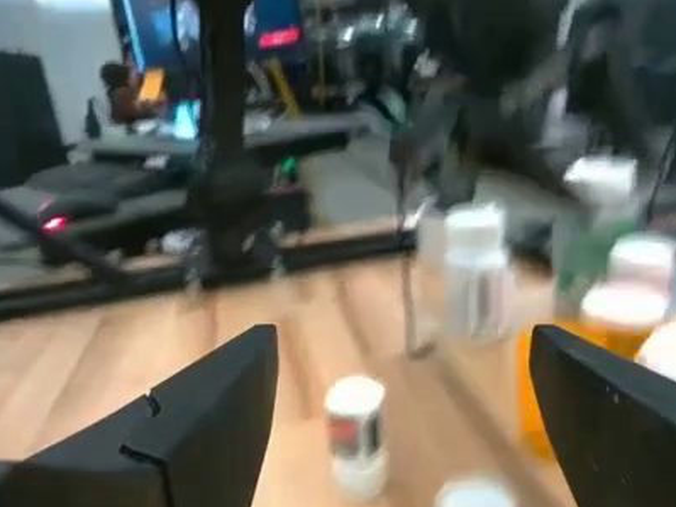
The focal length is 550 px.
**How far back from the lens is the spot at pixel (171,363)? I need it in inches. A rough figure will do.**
~21 inches.

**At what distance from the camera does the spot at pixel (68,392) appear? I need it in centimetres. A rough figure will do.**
~50 centimetres.

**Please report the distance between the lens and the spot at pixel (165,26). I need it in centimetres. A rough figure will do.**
~130 centimetres.

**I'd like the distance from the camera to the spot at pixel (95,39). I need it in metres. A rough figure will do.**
~4.31 metres.

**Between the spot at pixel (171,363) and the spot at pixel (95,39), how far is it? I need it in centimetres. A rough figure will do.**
~451 centimetres.

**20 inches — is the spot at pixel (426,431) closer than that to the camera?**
Yes.

